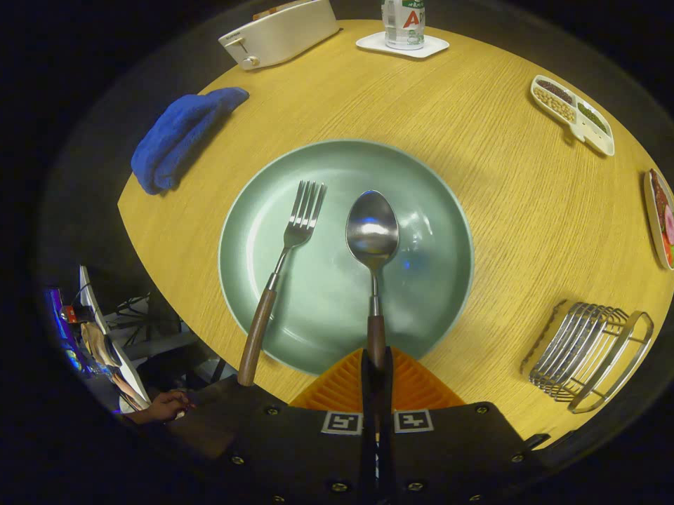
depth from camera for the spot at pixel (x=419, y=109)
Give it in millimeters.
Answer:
Maybe 188 mm.
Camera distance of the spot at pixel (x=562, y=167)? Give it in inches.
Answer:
Approximately 5.4 in.
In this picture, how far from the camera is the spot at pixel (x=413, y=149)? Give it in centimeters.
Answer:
The depth is 18.7 cm.
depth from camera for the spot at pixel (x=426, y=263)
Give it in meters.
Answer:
The depth is 0.165 m.
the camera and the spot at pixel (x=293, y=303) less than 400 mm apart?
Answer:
yes
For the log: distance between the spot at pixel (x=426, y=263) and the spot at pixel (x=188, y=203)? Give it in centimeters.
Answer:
Straight line: 30.9 cm.
